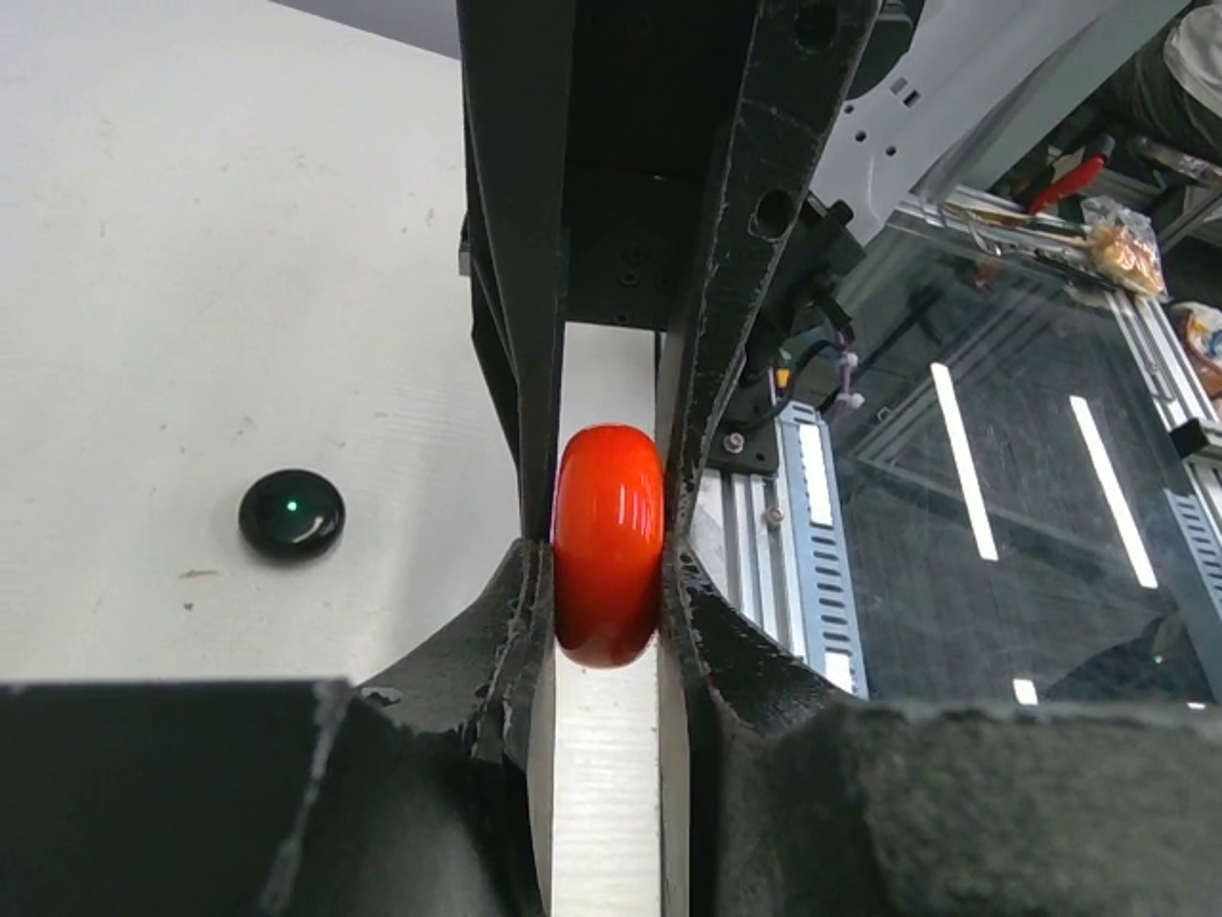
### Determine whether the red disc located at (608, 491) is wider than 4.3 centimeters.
No

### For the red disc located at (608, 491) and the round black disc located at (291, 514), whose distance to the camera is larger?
The round black disc is further away.

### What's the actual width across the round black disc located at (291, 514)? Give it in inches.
Close to 1.9 inches.

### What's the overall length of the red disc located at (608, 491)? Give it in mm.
It measures roughly 45 millimeters.

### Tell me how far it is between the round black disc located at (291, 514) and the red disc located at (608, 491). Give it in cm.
~27.5 centimeters

